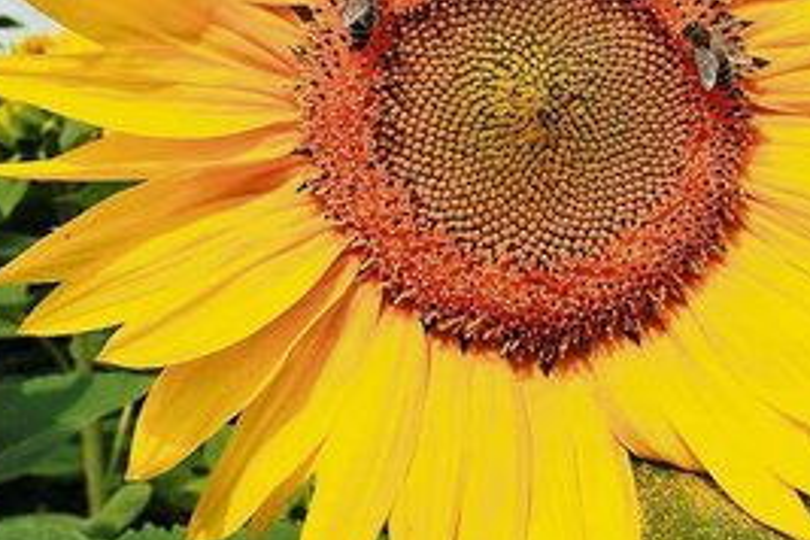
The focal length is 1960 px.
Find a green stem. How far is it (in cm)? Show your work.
Pixel: (89, 441)
Opposite edges: (83, 335), (95, 514)
Span in the image = √((95 - 83)² + (514 - 335)²) = 179 px
Physical span ≈ 8.4 cm
Depth = focal length · physical span / span in the image = 1960 · 8.4 / 179 = 92.0 cm
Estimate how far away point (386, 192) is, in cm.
60.5
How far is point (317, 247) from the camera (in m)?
0.595
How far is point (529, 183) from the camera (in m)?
0.620
